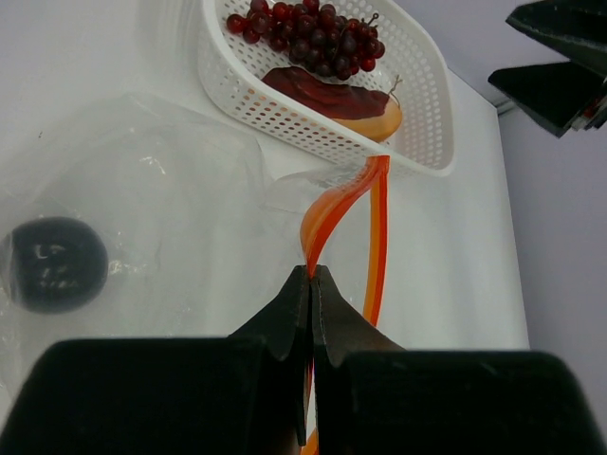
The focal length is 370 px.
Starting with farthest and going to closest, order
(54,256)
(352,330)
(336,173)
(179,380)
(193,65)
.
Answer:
(336,173), (193,65), (54,256), (352,330), (179,380)

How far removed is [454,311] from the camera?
535 mm

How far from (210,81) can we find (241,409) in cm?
36.2

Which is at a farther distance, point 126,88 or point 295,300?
point 126,88

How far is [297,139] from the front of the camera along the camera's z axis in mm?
400

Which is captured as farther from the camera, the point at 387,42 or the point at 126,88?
the point at 387,42

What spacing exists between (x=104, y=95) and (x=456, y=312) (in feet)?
1.664

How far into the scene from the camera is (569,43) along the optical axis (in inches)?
9.65

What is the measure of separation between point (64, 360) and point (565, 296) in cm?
79.4

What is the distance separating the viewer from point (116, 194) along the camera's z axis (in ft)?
0.986

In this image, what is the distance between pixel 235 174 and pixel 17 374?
232 mm

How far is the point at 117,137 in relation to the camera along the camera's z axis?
0.312m

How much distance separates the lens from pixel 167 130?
0.341m

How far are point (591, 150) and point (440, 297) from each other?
17.61 inches

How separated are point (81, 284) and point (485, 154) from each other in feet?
2.350

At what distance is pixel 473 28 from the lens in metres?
0.671

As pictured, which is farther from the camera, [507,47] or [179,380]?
[507,47]

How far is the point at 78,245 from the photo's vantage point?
10.14 inches

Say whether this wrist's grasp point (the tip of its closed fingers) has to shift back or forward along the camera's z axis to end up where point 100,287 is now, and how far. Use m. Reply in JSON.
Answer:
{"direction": "forward", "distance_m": 0.126}

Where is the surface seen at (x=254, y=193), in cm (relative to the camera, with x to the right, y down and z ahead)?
(-5.5, -3.5, 38.1)

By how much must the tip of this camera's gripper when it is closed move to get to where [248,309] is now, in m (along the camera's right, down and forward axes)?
(-0.057, 0.056, 0.195)

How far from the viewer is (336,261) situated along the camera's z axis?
1.375 feet

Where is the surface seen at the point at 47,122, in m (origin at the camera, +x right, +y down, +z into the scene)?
(-0.202, -0.082, 0.283)

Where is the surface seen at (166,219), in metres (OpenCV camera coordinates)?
(-0.123, -0.008, 0.320)

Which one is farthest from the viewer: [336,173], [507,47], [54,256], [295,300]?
[507,47]

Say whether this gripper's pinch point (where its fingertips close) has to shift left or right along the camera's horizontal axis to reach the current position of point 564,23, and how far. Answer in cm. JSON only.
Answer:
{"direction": "right", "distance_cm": 17.3}

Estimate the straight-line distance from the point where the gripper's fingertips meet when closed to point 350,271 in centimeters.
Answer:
28.3
